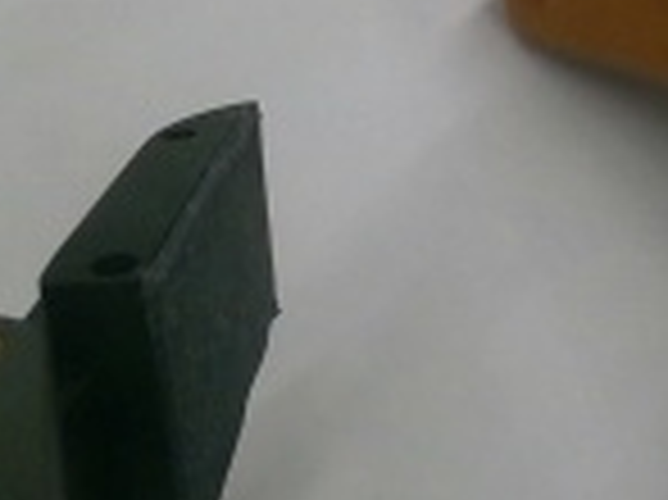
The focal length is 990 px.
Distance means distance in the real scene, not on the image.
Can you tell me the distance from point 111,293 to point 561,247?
100 millimetres

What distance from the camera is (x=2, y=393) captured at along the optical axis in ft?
0.23

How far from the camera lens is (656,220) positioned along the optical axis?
0.541ft

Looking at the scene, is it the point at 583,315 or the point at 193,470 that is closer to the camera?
the point at 193,470

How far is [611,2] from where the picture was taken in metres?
0.16

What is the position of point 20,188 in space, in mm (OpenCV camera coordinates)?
(-47, -10, 156)

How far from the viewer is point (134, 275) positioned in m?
0.08

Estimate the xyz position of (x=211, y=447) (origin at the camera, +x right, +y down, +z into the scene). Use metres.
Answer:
(-0.010, 0.017, 0.088)

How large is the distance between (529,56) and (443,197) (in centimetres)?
3.6

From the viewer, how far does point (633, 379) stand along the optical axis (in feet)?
0.50

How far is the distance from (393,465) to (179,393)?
2.67 inches

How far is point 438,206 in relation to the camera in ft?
0.53

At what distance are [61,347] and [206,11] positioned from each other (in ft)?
0.36

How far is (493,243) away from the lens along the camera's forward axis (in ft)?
0.53

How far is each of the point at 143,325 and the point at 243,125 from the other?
1.23 inches

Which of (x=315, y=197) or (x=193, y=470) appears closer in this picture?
(x=193, y=470)

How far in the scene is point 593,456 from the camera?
145 mm

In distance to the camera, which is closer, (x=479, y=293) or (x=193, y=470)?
(x=193, y=470)

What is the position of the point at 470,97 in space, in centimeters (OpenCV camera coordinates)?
(2.5, -2.7, 17.3)

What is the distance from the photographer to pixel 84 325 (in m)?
0.08

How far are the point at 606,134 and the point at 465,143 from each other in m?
0.03
